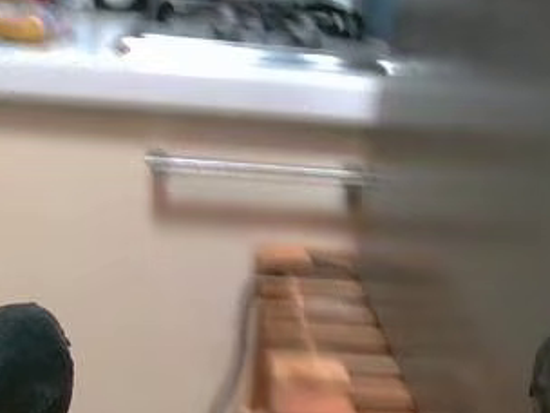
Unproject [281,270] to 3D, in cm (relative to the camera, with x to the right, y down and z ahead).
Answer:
(0.6, 6.3, 70.2)

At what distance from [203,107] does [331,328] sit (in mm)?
228

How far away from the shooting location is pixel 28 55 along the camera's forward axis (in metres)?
0.65

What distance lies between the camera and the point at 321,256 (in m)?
0.72

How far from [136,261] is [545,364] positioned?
0.64 m

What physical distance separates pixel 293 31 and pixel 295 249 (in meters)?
0.27

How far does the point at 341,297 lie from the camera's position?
0.65 metres

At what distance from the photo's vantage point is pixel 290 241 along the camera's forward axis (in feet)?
2.38

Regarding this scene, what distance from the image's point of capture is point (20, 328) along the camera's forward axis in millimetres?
85

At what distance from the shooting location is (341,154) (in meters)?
0.70

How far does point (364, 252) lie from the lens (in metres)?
0.67

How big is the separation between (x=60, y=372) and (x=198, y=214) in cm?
61.4

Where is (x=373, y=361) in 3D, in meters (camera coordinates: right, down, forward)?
(0.073, 0.116, 0.541)

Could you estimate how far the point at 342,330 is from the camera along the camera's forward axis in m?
0.59

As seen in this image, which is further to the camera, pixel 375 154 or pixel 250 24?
pixel 250 24

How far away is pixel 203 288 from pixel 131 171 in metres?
0.14

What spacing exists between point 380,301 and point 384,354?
5.3 centimetres

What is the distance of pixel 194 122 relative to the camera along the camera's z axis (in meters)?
0.67

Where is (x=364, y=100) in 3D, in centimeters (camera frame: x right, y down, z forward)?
(8.0, -9.3, 67.3)
